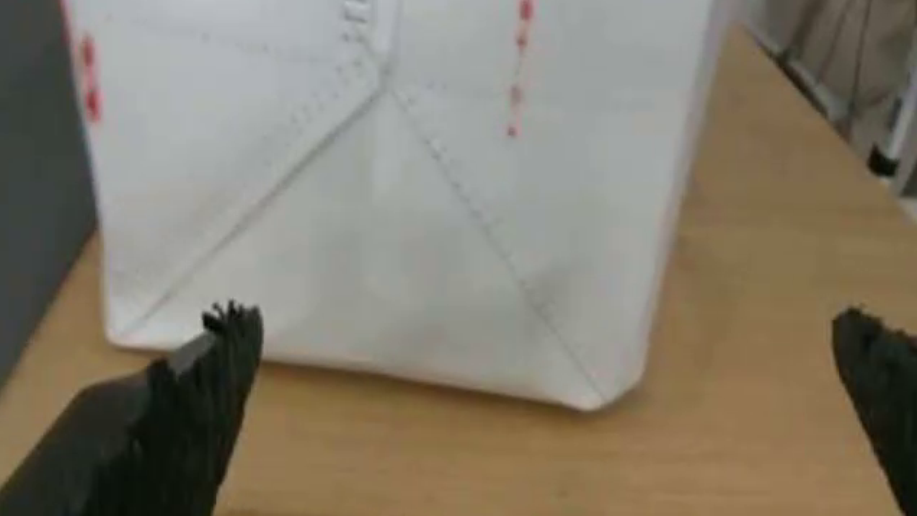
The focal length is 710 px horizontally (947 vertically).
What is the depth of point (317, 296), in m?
0.252
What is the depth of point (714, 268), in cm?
37.0
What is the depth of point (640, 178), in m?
0.237
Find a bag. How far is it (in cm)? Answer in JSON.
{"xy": [394, 52], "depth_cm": 21.8}
